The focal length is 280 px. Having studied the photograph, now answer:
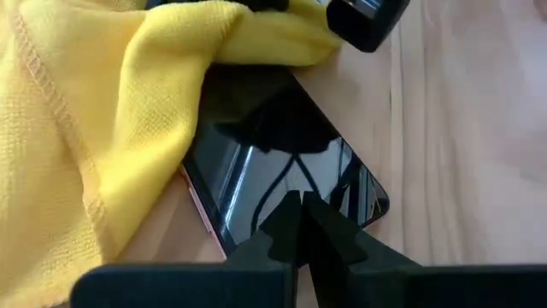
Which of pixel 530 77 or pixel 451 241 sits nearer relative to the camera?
pixel 451 241

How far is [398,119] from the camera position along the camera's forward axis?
0.528 feet

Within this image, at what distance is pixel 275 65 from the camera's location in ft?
0.536

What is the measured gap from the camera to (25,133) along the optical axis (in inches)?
4.63

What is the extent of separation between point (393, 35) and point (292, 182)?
0.147 m

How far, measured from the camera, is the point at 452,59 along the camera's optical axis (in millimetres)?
196

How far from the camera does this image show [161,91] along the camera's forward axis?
130 millimetres

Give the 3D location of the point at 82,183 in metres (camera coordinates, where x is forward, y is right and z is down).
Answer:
(0.122, -0.086, 0.012)

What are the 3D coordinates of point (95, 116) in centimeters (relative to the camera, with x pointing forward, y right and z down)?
(13.2, -8.7, -2.0)

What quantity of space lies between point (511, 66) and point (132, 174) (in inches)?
10.15

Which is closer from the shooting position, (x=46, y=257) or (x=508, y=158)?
(x=46, y=257)

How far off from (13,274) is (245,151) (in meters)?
0.102

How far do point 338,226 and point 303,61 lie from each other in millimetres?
115

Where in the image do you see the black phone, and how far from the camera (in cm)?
[282,171], 13.2 cm

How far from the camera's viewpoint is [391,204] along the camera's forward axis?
0.437ft

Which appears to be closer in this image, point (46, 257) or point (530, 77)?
point (46, 257)

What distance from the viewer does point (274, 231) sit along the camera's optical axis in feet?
0.238

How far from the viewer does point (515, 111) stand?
176 mm
